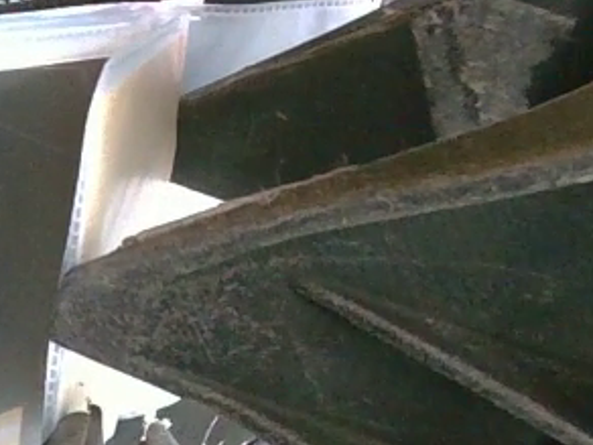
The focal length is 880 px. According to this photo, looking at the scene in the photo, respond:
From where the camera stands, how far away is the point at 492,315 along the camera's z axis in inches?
4.49

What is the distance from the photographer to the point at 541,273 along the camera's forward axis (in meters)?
0.11

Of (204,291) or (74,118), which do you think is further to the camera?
(74,118)

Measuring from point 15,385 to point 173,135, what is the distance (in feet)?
0.20

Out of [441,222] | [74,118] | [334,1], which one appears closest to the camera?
[441,222]

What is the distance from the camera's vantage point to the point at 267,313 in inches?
4.61

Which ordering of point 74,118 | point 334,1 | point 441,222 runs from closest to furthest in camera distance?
point 441,222 < point 74,118 < point 334,1

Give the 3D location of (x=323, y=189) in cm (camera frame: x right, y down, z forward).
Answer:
(0.3, -0.4, 11.1)

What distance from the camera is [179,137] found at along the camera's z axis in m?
0.17

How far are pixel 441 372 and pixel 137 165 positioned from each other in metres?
0.08

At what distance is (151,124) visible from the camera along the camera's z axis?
0.17m

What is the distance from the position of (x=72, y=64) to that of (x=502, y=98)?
0.07 m

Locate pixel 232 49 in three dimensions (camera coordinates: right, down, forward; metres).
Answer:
(-0.013, -0.034, 0.180)

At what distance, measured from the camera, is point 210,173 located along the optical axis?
17.7 centimetres

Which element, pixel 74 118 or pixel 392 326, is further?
pixel 74 118

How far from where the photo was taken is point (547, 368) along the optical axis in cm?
11.5

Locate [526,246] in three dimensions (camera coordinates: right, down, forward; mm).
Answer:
(26, 3, 109)

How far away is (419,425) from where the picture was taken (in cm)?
12.3

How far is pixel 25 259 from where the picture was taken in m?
0.16

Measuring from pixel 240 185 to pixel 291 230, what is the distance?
0.07 metres

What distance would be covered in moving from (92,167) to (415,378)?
7.4cm

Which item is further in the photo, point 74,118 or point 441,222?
point 74,118
